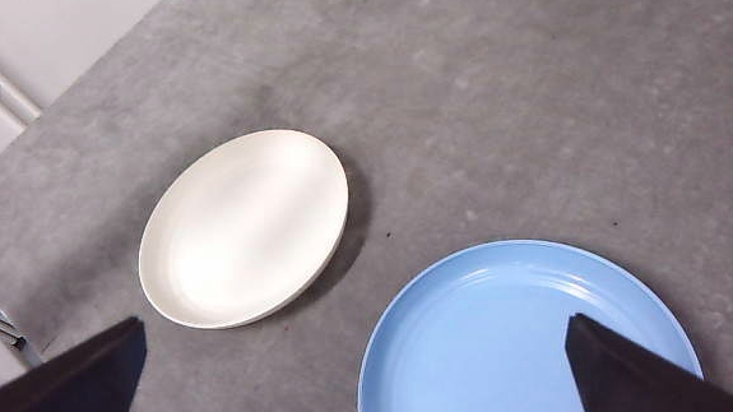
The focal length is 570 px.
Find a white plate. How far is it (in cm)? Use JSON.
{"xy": [244, 228], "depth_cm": 51.8}
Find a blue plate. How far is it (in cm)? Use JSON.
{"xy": [519, 383], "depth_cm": 36.3}
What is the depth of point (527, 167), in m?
0.45
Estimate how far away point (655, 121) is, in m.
0.43
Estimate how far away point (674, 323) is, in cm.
33.2
